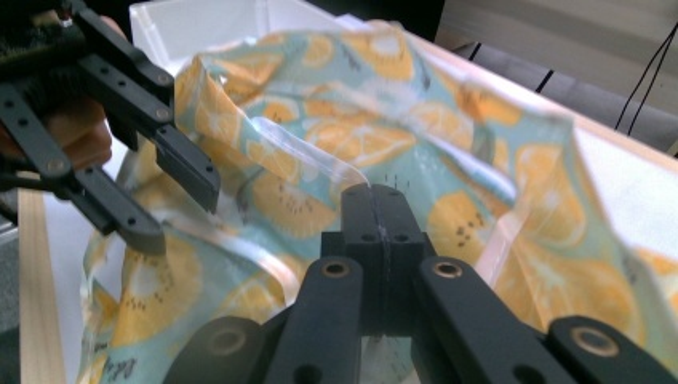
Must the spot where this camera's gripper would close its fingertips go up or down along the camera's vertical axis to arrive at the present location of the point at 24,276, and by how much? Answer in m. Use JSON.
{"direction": "down", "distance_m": 0.060}

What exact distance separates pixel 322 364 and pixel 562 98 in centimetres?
178.1

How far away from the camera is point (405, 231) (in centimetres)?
8.5

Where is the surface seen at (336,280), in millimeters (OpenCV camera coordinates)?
(0, 17, 67)

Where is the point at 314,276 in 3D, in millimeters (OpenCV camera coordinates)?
(-5, 16, 68)

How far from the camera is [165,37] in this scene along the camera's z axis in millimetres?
473

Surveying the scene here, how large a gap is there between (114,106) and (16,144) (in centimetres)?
4.3

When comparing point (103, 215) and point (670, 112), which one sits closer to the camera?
point (103, 215)

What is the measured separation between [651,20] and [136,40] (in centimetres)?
139.2

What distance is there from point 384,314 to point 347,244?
0.02 m

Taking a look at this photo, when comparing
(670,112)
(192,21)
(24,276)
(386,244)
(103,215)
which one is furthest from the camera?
(670,112)

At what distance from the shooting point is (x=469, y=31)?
1.45 m

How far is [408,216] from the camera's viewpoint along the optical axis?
93mm

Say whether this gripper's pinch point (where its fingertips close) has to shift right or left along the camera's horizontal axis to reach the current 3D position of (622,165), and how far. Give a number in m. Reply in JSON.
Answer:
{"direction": "right", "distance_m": 0.270}

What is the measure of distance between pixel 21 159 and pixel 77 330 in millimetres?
159

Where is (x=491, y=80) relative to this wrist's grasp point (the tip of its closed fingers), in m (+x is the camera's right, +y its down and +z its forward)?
(0.196, -0.155, 0.351)

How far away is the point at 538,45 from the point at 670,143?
0.56 metres

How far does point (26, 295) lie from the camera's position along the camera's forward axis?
0.859ft

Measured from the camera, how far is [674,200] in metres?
0.31

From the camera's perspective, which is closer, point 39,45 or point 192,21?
point 39,45

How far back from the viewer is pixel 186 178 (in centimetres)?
16.2

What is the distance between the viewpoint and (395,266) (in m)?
0.08

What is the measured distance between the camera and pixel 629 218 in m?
0.29

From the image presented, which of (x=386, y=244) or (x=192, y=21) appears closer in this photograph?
(x=386, y=244)

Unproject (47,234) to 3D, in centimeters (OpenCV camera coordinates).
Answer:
(-25.2, 3.7, 29.9)

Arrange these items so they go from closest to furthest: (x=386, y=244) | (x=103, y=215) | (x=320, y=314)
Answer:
(x=320, y=314) → (x=386, y=244) → (x=103, y=215)

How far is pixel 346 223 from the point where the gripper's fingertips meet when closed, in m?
0.02
